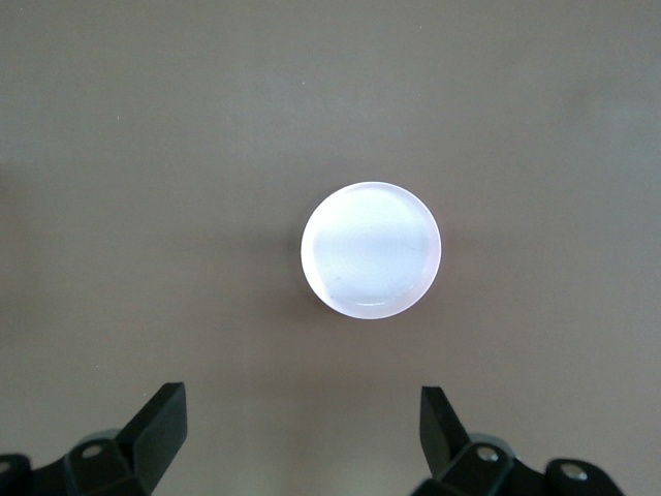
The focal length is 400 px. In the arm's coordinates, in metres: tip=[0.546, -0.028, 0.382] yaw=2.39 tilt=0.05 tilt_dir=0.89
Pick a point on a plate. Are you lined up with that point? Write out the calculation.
Plate: at (370, 245)
Spot straight below the gripper: (320, 246)
Error right in the picture ≈ 0.066 m
Error up in the picture ≈ 0.000 m
Picture right, in the arm's axes = (cos(yaw), sin(yaw)) = (cos(2.39), sin(2.39)) = (-0.731, 0.683)
Picture up, in the arm's axes = (-sin(yaw), cos(yaw)) = (-0.683, -0.731)
Move = error right × picture right + error up × picture up = 0.066 × (-0.731, 0.683) + 0.000 × (-0.683, -0.731) = (-0.048, 0.045) m
Target = tip + move = (0.546, -0.028) + (-0.048, 0.045) = (0.498, 0.017) m
Distance to move = √((-0.048)² + 0.045²) = 0.066 m
Lined up (within 0.02 m)? 0.066 ≥ 0.02, so no
